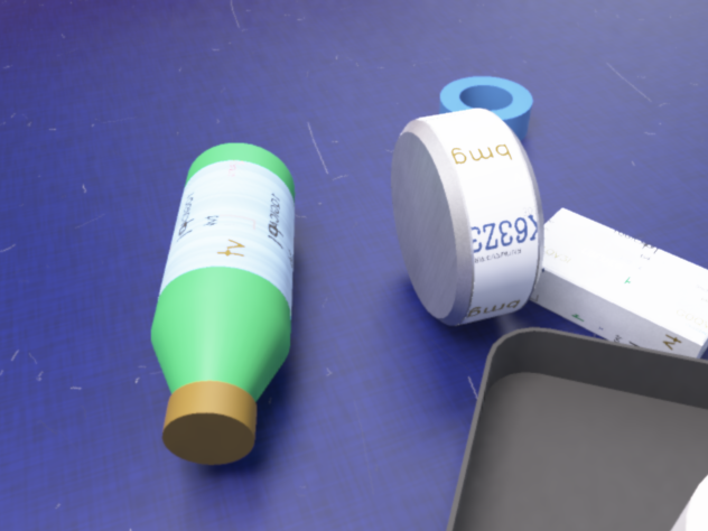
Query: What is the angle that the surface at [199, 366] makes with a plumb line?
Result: Approx. 64°.
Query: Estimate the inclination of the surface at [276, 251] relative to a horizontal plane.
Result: Approx. 55°.
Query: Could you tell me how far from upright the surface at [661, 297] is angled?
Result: Approx. 90°.
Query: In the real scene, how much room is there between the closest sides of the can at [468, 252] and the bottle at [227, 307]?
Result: Approx. 46 mm.
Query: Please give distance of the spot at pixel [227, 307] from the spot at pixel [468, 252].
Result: Approx. 87 mm.
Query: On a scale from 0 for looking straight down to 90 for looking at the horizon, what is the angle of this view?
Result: Approx. 49°.
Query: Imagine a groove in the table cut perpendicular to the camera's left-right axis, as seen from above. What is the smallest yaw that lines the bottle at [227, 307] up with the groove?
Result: Approx. 1°.
